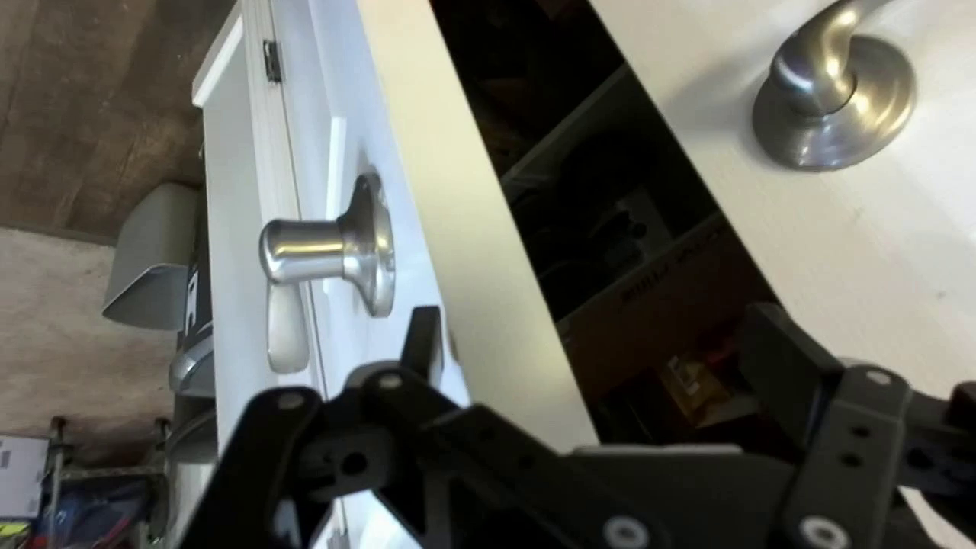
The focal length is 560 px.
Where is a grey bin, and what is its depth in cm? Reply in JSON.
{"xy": [154, 248], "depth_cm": 121.9}
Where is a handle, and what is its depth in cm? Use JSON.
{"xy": [811, 73], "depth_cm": 23.3}
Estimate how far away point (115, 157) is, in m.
1.278
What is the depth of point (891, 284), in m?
0.235
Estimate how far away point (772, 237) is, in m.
0.272
